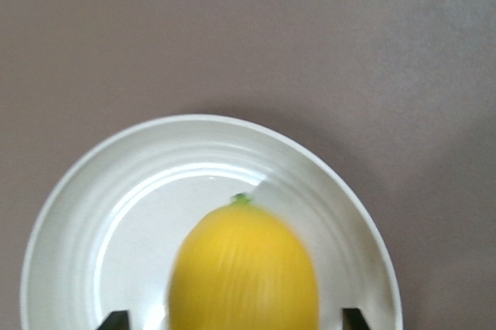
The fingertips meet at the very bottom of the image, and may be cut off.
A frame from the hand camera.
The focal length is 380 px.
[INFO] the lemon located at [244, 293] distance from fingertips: 1.3 cm.
